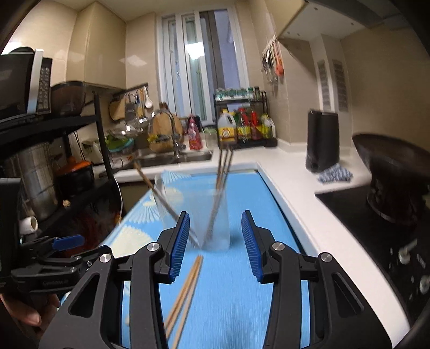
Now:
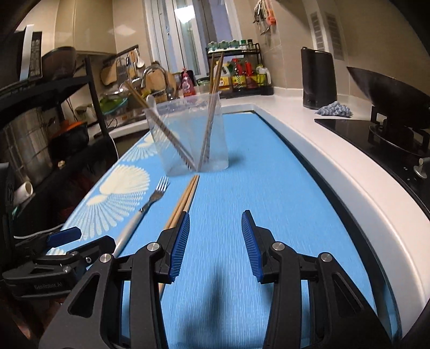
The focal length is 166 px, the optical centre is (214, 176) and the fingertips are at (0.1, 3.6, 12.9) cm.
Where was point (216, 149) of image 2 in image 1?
[219, 227]
